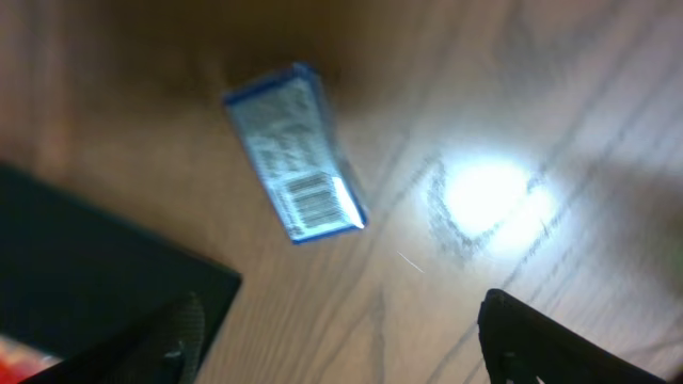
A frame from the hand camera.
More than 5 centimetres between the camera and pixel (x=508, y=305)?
yes
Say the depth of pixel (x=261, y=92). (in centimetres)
approximately 13.8 centimetres
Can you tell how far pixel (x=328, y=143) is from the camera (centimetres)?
approximately 14.6 centimetres
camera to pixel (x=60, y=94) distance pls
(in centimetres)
approximately 17.1 centimetres
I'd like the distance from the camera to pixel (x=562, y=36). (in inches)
approximately 5.7 inches
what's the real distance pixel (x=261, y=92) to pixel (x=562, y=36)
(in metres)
approximately 0.128 metres
